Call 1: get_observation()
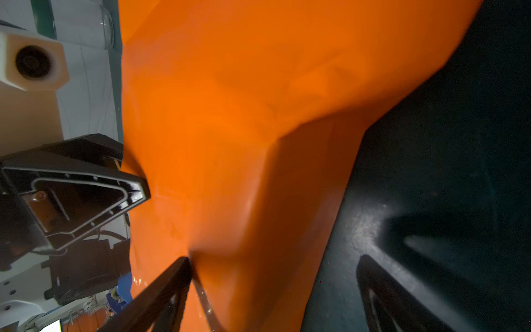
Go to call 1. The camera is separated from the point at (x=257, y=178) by two inches.
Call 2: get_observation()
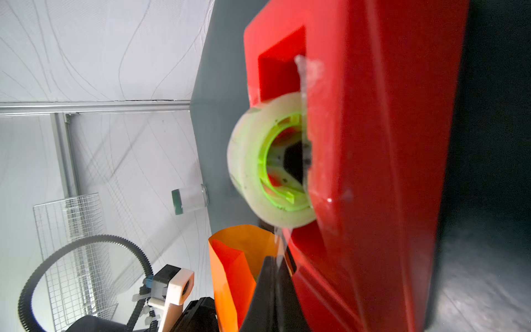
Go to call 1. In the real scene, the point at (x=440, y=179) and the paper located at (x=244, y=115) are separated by four inches, point to point.
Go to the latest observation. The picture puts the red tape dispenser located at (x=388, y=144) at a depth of two inches.
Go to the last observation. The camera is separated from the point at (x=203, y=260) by thirty inches.
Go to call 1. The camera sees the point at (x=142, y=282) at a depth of six inches.
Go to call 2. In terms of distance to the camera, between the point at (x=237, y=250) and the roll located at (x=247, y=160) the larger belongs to the point at (x=237, y=250).
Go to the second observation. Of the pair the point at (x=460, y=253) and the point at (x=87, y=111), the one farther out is the point at (x=87, y=111).
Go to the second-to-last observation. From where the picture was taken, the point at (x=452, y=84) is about three inches away.
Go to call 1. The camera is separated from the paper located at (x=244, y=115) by two inches.
